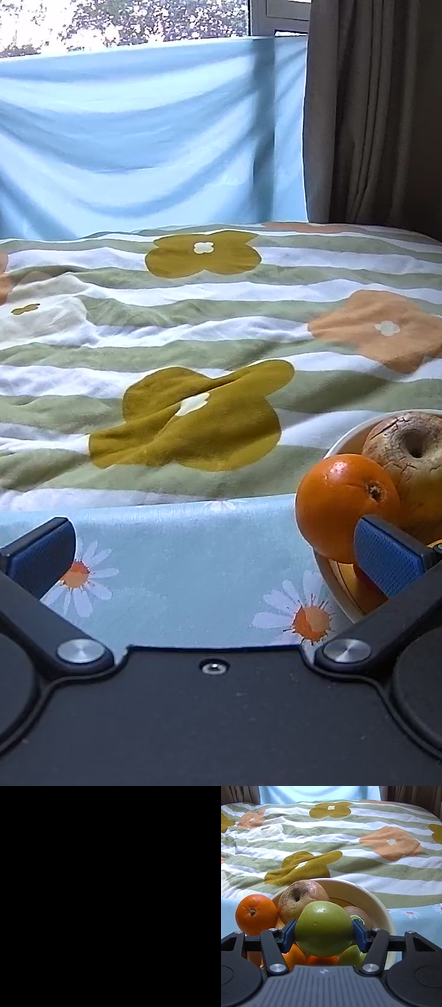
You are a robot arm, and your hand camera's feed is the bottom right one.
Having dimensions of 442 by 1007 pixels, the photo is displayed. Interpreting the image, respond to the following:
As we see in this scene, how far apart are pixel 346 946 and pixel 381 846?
0.600 meters

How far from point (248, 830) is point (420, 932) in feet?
3.544

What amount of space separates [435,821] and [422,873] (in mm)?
590

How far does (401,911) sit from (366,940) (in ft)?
0.610

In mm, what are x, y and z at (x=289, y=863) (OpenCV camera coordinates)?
(-172, -135, 631)

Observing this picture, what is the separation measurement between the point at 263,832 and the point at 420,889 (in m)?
0.856

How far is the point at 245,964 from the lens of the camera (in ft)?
0.182

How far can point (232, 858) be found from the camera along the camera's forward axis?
28.51 inches

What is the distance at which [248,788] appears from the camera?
1.081 m

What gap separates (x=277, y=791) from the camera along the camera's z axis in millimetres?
1205

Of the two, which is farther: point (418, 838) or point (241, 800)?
point (241, 800)

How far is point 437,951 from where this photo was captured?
0.065m

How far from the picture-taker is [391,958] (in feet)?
0.517

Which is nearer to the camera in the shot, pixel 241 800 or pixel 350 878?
pixel 350 878

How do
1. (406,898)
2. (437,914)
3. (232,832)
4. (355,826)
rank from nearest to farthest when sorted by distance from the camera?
(437,914), (406,898), (355,826), (232,832)

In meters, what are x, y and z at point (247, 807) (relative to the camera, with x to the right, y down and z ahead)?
(-0.732, -0.769, 1.083)

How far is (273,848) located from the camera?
0.717 metres

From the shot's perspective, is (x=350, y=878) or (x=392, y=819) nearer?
(x=350, y=878)

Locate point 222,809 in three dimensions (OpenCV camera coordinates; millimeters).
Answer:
(-916, -716, 951)

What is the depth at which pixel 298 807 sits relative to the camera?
93.1 centimetres

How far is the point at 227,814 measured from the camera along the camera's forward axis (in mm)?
959

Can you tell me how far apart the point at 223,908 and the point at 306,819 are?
2.463 ft

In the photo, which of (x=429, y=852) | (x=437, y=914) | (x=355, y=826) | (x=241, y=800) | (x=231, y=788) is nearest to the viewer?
(x=437, y=914)
